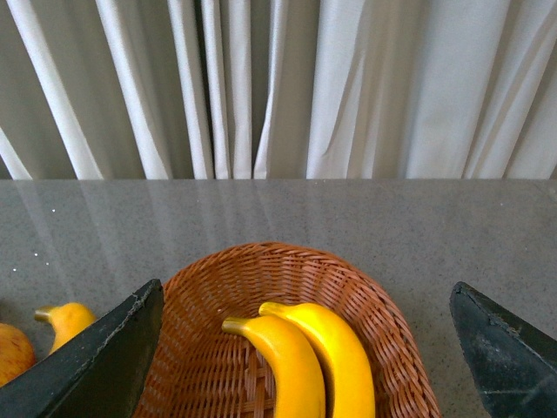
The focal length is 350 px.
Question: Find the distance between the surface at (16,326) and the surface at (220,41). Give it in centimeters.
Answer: About 46.6 centimeters, straight-line.

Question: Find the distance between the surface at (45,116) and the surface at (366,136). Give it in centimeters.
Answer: About 59.2 centimeters, straight-line.

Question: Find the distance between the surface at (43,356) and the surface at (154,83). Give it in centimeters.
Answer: About 44.8 centimeters, straight-line.

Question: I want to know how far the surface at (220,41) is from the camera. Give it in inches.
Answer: Around 21.0 inches.

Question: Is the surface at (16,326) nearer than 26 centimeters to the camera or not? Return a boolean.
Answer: false

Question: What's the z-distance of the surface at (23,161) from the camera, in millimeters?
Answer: Somewhere near 659 millimeters.

